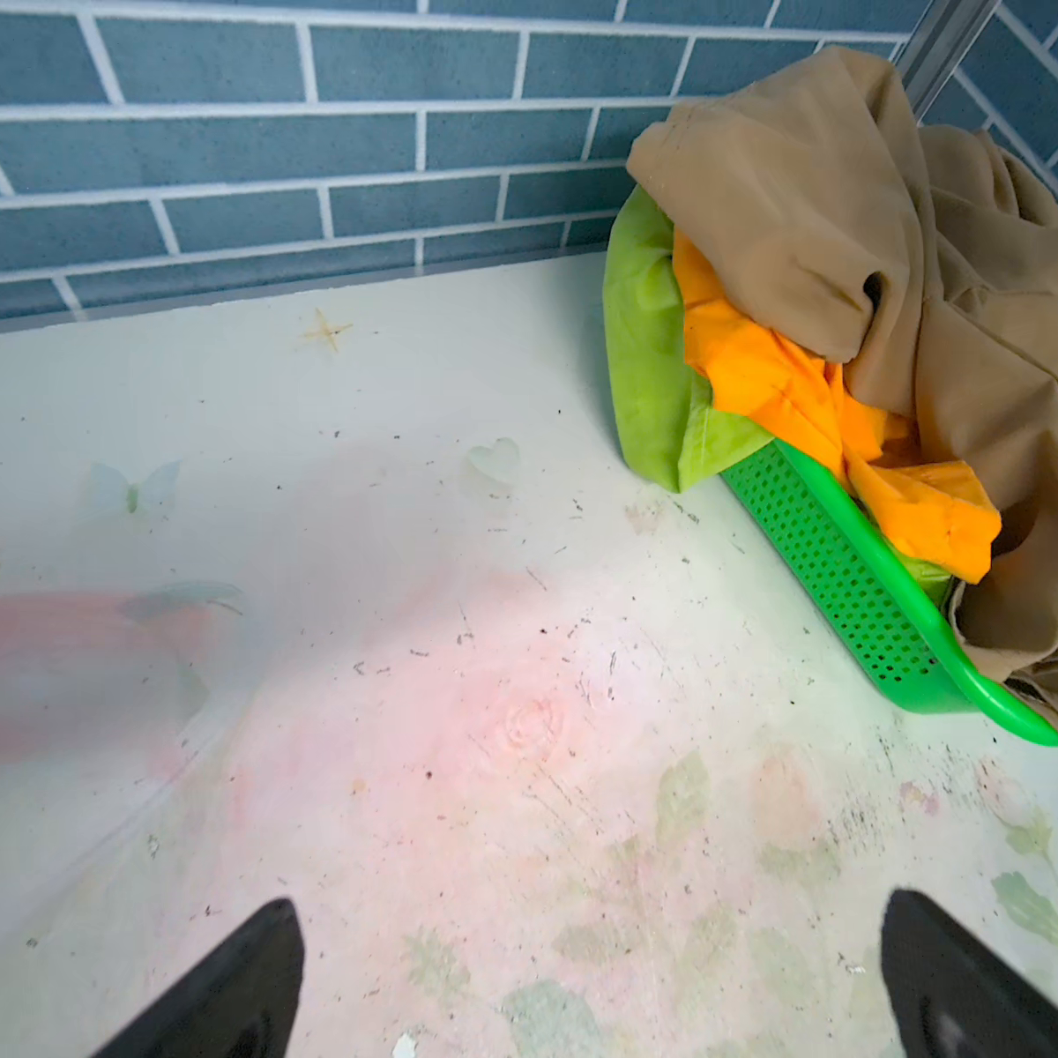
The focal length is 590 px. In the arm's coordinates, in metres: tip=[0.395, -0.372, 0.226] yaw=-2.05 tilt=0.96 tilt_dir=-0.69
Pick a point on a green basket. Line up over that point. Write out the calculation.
Green basket: at (891, 619)
Where the gripper would land: (457, 903)
Offset right in the picture ≈ 0.223 m
Offset up in the picture ≈ 0.130 m
Picture right, in the arm's axes = (cos(yaw), sin(yaw)) = (cos(-2.05), sin(-2.05)) = (-0.461, -0.887)
Picture up, in the arm's axes = (-sin(yaw), cos(yaw)) = (0.887, -0.461)
Move = offset right × picture right + offset up × picture up = 0.223 × (-0.461, -0.887) + 0.130 × (0.887, -0.461) = (0.013, -0.258) m
Target = tip + move = (0.395, -0.372) + (0.013, -0.258) = (0.408, -0.630) m
Distance to move = √(0.013² + (-0.258)²) = 0.258 m
Lined up before the move (within 0.02 m)? 0.258 ≥ 0.02, so no
